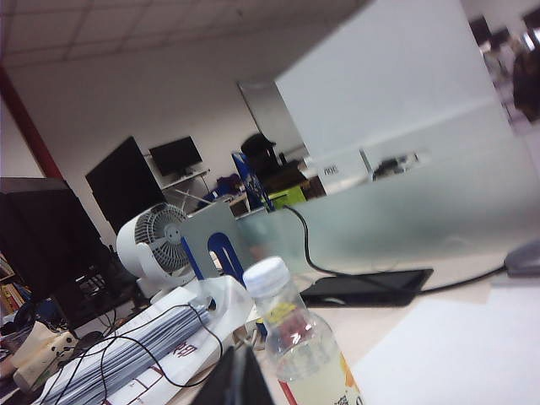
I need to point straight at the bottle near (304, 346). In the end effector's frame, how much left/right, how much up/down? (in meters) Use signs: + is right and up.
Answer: (0.031, -0.197)
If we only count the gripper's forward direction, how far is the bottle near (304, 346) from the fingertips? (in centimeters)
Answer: 15.5
